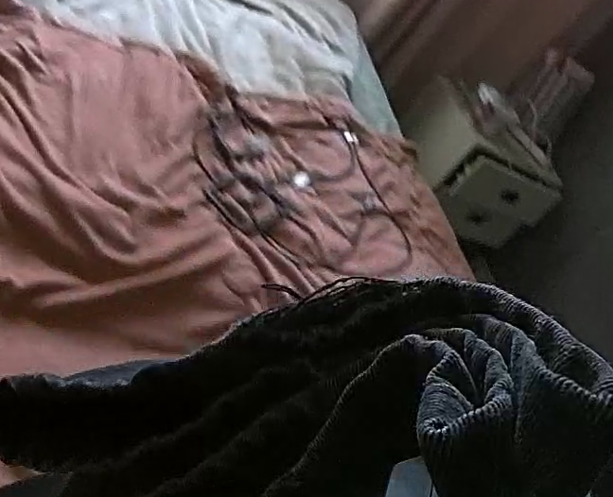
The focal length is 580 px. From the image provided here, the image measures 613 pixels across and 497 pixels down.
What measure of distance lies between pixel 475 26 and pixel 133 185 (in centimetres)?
126.2

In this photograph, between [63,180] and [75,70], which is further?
[75,70]

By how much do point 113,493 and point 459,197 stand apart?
5.019 ft

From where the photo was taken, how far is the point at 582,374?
9.1 centimetres

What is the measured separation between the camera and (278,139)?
89.8 centimetres

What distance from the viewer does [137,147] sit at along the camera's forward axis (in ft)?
2.352

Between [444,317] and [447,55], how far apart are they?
5.437 ft

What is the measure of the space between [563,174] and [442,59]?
0.529m

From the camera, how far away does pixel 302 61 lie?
1.113 metres

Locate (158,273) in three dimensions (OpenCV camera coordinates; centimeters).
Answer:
(-16.0, 2.6, 60.9)

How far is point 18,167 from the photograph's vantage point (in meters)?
0.582

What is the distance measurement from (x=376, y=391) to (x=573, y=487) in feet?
0.171

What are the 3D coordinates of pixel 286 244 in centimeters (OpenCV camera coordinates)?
(-2.6, -0.5, 74.7)

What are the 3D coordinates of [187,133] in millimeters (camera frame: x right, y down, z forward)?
(-169, -154, 782)

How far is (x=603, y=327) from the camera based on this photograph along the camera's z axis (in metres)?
1.462

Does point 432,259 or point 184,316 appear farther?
point 432,259

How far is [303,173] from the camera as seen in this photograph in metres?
0.876

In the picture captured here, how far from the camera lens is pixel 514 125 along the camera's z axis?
156.9cm

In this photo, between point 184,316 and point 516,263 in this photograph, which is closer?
point 184,316

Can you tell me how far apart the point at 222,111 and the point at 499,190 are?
1.003 m

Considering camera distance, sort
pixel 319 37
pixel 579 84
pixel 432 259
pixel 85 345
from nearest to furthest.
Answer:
1. pixel 85 345
2. pixel 432 259
3. pixel 319 37
4. pixel 579 84

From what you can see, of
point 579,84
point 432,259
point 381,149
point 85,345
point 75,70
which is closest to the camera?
point 85,345

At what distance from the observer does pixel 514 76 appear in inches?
66.60
